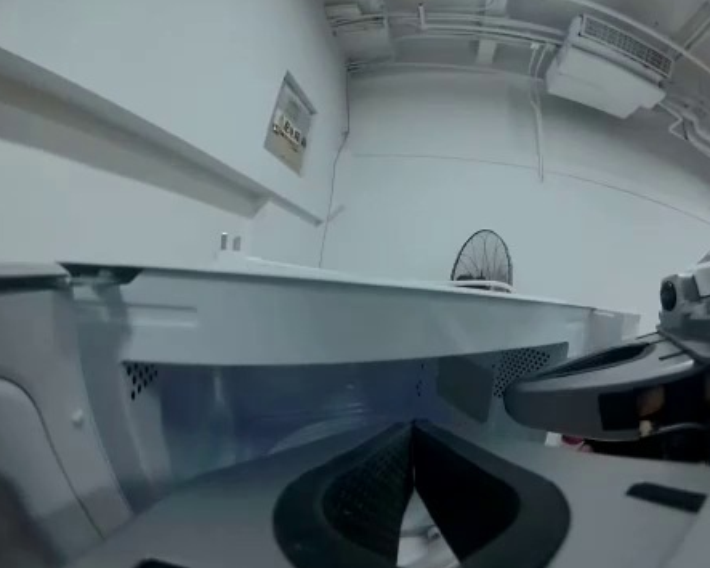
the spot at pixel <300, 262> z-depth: 1854 mm
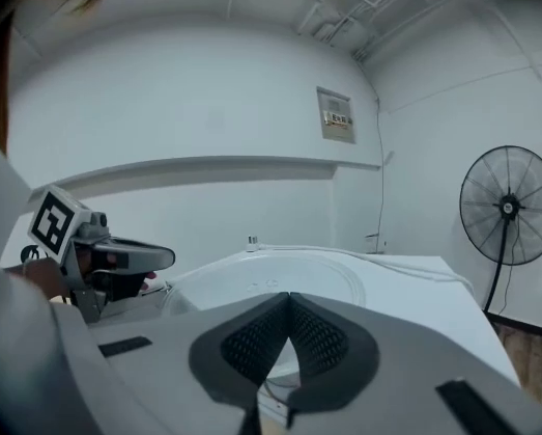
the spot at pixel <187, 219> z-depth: 1111 mm
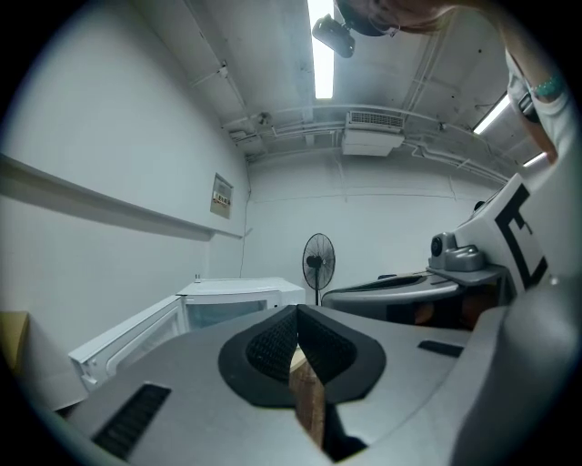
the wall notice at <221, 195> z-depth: 1812 mm
